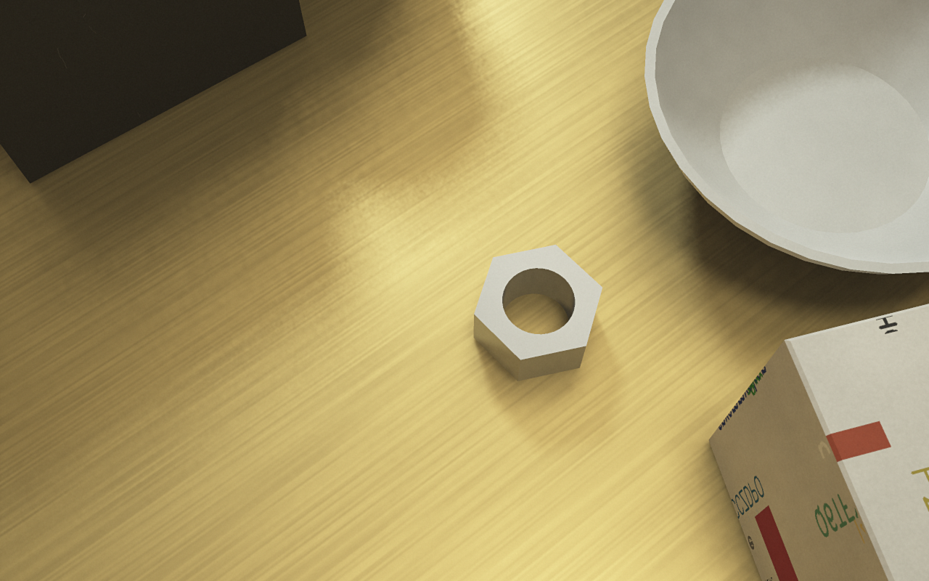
What is the depth value of the nut?
A. 59 centimeters B. 29 centimeters
=> B
Quick check: width of the nut?
A. 26 centimeters B. 3 centimeters C. 13 centimeters D. 6 centimeters
=> B
